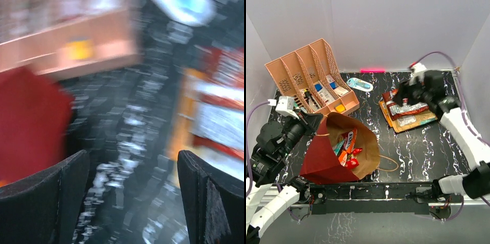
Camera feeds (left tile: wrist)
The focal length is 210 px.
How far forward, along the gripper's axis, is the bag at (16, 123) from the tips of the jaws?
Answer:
Around 0.118 m forward.
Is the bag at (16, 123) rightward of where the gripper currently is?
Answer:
No
